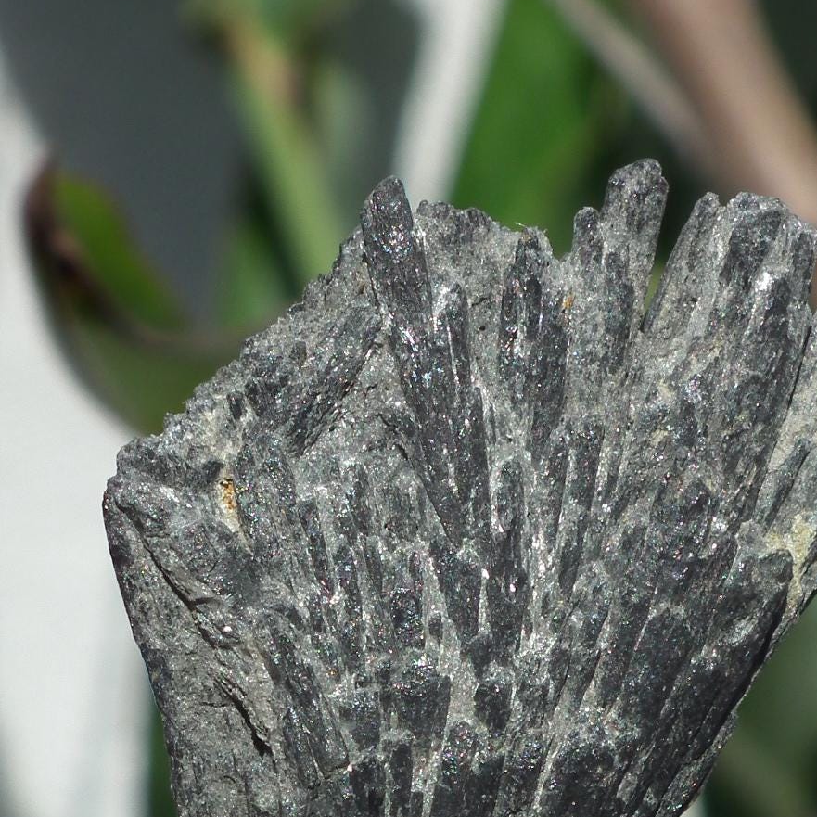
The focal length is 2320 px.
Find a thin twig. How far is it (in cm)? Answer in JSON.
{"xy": [576, 2], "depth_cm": 18.1}
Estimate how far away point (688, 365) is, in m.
0.12
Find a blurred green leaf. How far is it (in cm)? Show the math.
Pixel: (111, 305)
Endpoints: (40, 173), (172, 412)
Size in pixels = sqrt((172 - 40)**2 + (412 - 173)**2) = 273 px
Real size ~ 2.1 cm
Distance from the camera = focal length * real size / size in pixels = 2320 * 2.1 / 273 = 17.8 cm
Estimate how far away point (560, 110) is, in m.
0.22
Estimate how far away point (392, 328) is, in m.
0.12
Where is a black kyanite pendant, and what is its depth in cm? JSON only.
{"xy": [471, 644], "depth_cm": 12.4}
